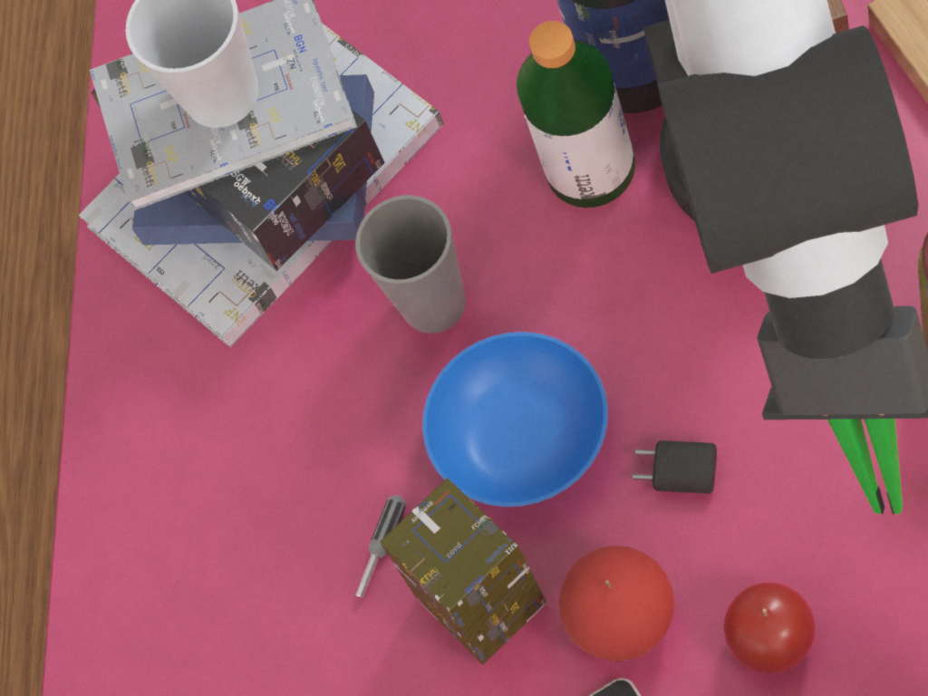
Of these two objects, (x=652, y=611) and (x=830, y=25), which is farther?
(x=652, y=611)

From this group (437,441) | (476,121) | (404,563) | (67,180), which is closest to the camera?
(404,563)

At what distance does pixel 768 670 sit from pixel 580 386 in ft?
0.842

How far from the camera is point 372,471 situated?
194.2cm

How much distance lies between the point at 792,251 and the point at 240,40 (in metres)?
0.561

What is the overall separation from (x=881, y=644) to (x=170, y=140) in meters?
0.619

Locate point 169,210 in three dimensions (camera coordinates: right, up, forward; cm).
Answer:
(-22.2, 10.3, 200.1)

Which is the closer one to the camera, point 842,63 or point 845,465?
point 842,63

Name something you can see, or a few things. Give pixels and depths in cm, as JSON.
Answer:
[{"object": "charger", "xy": [681, 467], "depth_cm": 187.6}, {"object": "screwdriver", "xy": [381, 527], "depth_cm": 190.8}]

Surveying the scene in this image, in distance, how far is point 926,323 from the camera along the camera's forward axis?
72.21 inches

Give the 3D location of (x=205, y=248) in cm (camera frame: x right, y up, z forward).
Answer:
(-19.6, 7.5, 201.7)

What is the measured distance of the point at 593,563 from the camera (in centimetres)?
181.0

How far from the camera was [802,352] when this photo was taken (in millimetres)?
1487

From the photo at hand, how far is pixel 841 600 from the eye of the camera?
6.030 feet

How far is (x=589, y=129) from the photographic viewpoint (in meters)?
1.889

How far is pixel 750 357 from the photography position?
1.922 metres

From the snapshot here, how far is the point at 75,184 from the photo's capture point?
2869 millimetres

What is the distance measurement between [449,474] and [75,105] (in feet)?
3.766
